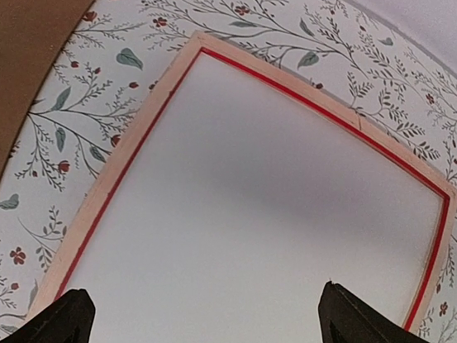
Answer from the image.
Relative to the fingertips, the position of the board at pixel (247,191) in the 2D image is higher.
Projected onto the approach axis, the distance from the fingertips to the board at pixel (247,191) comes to 0.14 m.
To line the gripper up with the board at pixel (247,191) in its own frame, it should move 0.04 m right and 0.03 m down.
